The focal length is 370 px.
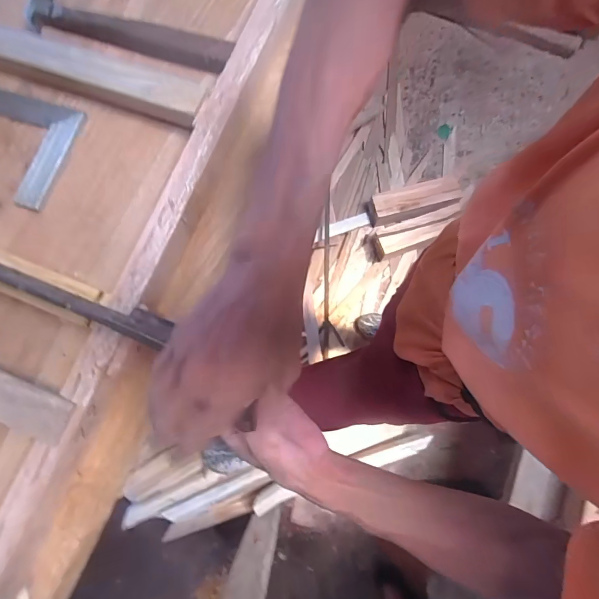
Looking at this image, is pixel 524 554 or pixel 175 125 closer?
pixel 524 554

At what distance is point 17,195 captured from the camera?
1.628ft

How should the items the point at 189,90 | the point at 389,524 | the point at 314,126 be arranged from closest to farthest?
the point at 314,126, the point at 389,524, the point at 189,90

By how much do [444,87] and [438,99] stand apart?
7.3cm

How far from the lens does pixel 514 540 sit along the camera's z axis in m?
0.333

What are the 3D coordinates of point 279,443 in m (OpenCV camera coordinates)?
(-0.021, 0.146, 0.373)

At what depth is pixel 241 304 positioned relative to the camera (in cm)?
24.5

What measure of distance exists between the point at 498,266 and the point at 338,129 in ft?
0.620

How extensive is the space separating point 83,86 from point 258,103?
24.4 centimetres

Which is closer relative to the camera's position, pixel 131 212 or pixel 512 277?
pixel 512 277

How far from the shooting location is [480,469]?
1.422m

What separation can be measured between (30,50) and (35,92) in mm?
53

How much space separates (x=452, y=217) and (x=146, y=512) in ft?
5.098

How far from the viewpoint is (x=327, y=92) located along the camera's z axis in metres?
0.248

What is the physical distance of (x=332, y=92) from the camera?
25.0 cm

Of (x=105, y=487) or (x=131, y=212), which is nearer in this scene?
(x=105, y=487)

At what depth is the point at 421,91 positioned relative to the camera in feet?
5.774

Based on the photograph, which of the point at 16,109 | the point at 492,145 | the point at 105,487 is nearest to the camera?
the point at 105,487

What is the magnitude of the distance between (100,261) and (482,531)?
1.719 ft

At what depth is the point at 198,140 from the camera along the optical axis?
0.456 metres

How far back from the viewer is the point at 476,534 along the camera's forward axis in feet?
1.112

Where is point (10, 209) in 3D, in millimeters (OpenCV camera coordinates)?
(-392, -122, 499)

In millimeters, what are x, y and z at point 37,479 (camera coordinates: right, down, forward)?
(-274, 189, 385)
